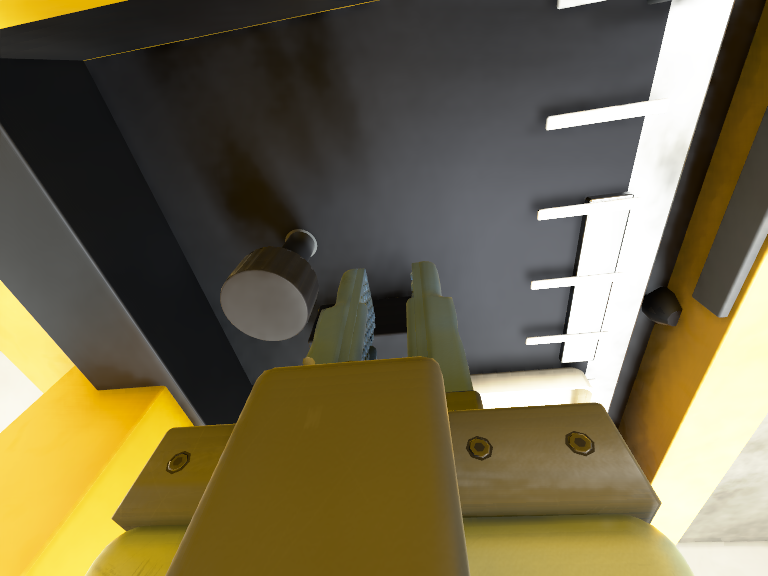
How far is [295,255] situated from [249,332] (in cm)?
5.6

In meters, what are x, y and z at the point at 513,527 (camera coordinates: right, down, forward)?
(0.020, 0.037, 0.052)

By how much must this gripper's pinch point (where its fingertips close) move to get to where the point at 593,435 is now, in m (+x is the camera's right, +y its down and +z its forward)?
(0.034, 0.026, -0.096)

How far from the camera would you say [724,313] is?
257 mm

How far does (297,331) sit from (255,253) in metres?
0.054

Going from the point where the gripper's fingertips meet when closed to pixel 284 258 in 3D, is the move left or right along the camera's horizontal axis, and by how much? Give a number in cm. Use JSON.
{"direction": "left", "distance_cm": 6.3}

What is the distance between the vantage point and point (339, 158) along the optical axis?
238 millimetres

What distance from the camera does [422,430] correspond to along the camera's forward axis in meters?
0.044

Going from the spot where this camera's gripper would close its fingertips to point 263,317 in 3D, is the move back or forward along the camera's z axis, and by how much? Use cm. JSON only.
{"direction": "forward", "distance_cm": 4.6}

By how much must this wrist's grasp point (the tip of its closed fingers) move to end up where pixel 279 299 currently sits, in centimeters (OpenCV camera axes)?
(-6.4, 0.5, 3.9)

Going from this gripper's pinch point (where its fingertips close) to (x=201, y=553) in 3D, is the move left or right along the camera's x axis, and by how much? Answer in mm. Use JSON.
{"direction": "left", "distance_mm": 23}

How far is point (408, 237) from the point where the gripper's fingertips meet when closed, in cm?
11.8

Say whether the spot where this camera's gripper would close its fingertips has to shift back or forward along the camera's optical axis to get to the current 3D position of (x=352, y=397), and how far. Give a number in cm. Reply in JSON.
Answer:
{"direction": "back", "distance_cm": 10.8}

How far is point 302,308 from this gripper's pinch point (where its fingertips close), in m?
0.067

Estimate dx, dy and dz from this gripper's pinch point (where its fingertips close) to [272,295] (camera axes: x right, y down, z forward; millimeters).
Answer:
(-68, 3, 37)

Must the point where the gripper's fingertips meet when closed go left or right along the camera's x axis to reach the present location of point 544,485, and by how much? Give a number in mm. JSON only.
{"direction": "right", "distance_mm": 23}

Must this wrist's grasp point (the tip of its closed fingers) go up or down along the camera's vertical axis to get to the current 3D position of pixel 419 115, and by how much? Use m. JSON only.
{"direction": "up", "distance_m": 0.113}

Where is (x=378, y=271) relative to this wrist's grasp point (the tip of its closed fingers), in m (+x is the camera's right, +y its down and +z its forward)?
(-0.008, -0.015, 0.127)

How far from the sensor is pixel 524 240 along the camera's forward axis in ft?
0.869

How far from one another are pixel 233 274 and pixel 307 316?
4.8 centimetres
